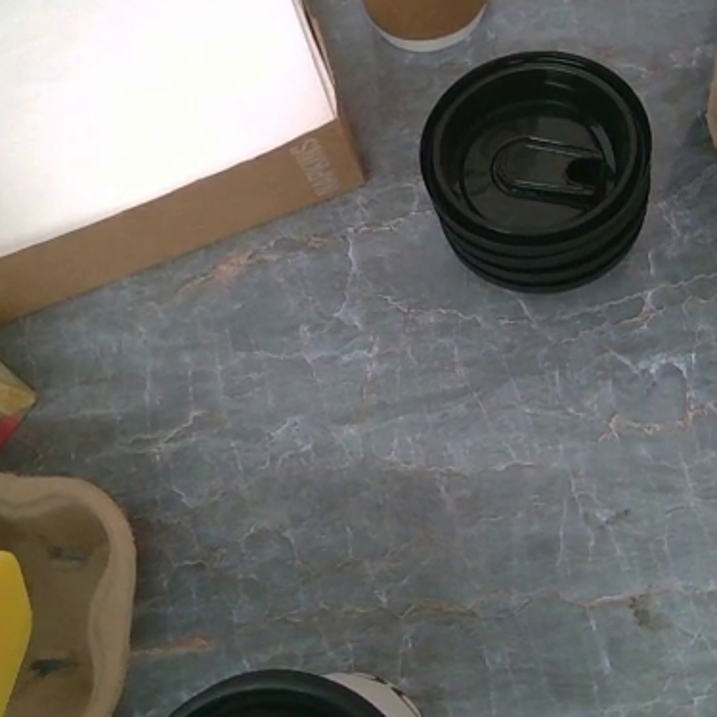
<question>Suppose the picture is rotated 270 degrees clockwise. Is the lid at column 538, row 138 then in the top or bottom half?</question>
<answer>Top.</answer>
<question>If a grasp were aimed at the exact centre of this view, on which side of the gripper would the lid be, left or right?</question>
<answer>Right.</answer>
